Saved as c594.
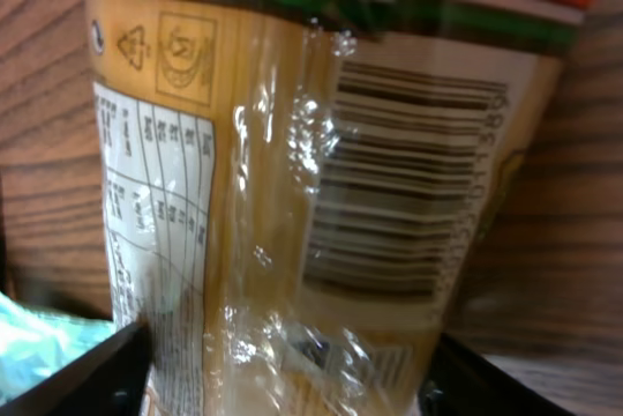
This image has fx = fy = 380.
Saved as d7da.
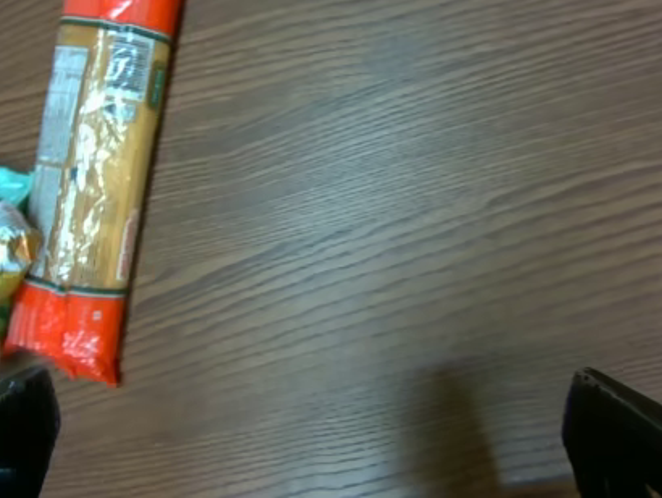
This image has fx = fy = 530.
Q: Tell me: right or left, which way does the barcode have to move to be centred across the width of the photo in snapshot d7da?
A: right
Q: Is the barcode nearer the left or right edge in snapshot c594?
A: right
